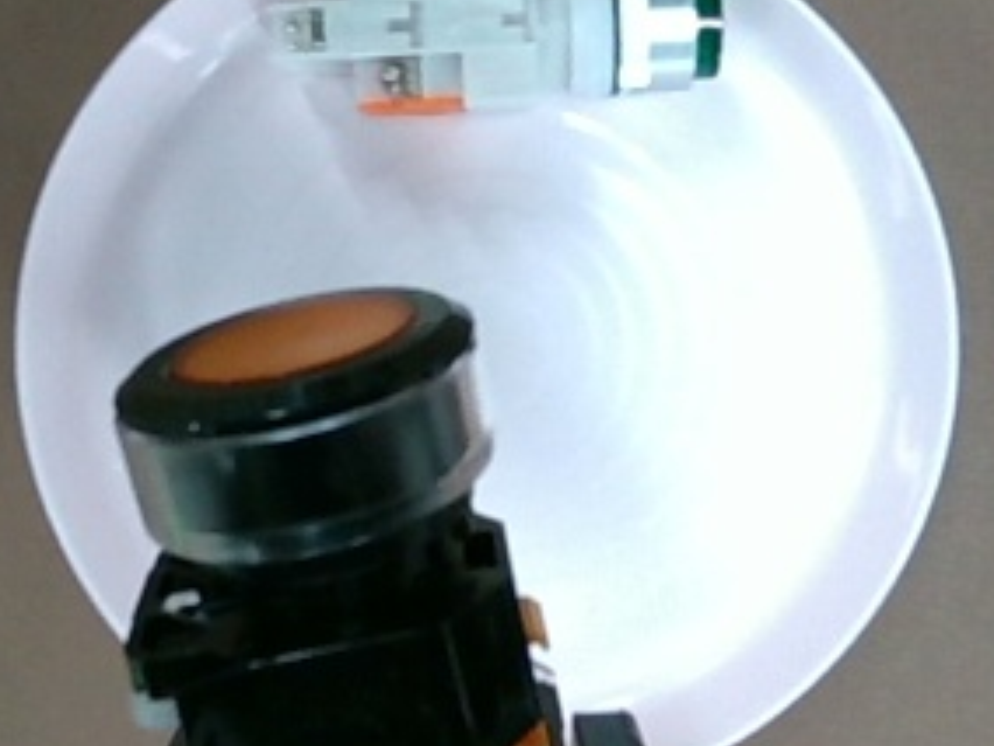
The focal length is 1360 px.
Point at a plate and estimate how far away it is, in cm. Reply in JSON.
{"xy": [698, 278], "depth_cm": 27.8}
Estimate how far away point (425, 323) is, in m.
0.131
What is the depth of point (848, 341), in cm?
27.4
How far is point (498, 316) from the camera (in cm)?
27.9
